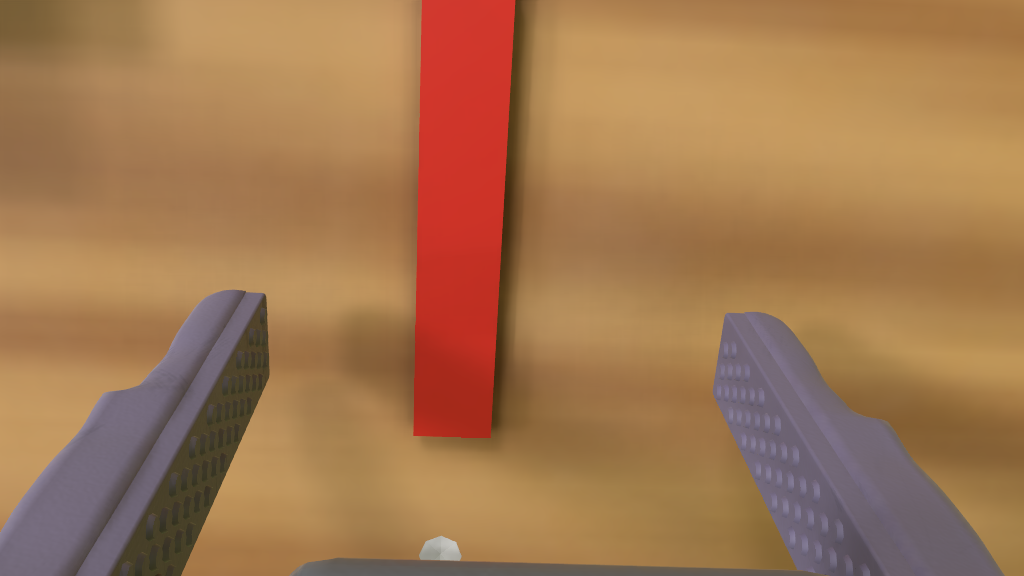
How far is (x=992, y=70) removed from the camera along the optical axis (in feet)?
0.564

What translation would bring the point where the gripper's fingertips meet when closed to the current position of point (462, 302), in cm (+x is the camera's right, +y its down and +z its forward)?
(-0.7, -0.7, 1.4)

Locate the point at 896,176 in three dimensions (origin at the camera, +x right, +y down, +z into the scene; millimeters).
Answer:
(74, -21, 179)

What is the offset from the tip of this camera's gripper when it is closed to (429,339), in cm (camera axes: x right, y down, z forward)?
(-1.4, 0.0, 1.7)

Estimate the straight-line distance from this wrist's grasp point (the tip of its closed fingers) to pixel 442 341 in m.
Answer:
0.020

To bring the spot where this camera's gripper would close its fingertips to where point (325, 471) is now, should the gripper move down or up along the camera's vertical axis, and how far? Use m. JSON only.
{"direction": "down", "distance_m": 0.029}

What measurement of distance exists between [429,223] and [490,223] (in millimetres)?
12

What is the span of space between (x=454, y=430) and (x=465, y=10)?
0.084 meters

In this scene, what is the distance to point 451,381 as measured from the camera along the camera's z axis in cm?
18.9

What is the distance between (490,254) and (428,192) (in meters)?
0.017

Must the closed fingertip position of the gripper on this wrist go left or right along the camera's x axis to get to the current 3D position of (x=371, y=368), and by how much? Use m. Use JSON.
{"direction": "left", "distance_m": 0.026}

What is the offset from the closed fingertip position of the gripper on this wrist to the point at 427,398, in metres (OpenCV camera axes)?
(-0.014, 0.012, 0.022)

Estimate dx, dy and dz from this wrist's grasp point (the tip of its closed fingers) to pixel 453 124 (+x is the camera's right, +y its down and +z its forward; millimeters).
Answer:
(-8, -40, 0)

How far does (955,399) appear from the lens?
0.199 m

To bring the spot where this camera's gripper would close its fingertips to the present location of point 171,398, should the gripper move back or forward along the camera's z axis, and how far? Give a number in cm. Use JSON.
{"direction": "back", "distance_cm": 4.3}

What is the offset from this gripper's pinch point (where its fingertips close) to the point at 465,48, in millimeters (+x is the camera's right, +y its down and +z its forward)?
(-5, -52, -5)

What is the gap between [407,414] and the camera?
19.6cm

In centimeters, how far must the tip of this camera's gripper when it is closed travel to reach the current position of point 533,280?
2.2

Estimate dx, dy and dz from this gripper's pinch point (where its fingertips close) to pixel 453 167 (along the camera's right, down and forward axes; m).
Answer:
(-0.008, -0.032, 0.003)

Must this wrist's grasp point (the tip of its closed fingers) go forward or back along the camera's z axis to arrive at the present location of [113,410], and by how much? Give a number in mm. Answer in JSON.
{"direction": "back", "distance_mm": 46}
